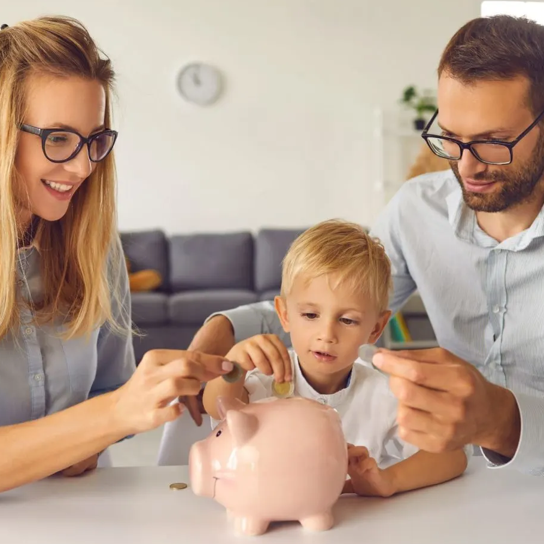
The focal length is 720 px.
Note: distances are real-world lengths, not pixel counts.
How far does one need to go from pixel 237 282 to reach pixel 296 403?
4601mm

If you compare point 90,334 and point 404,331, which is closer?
point 90,334

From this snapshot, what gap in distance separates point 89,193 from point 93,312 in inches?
9.2

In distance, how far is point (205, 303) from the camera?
4927mm

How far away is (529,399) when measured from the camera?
1.04 meters

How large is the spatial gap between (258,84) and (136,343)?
102 inches

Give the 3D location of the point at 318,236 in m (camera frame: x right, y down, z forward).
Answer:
(0.08, -0.06, 1.30)

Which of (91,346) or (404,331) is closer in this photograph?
(91,346)

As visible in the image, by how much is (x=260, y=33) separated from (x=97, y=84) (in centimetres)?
515

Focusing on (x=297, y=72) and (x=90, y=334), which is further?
(x=297, y=72)

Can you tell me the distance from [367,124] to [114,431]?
5576mm

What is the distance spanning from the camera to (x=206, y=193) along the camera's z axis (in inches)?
241

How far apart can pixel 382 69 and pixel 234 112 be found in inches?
52.9

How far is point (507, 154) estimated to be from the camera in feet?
4.92

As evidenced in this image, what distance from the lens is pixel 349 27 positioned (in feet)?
20.3

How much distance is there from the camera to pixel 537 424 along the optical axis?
1.03 metres

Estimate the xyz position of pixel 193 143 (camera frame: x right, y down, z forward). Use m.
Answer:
(-0.67, -1.08, 6.09)

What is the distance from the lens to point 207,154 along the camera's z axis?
6.11 meters

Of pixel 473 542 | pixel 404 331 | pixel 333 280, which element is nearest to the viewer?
pixel 473 542

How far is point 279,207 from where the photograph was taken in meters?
6.18

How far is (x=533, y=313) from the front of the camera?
1593mm

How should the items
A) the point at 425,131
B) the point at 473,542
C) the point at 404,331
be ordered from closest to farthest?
1. the point at 473,542
2. the point at 425,131
3. the point at 404,331

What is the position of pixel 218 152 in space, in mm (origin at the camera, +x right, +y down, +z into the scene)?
(-453, -1013, 6114)
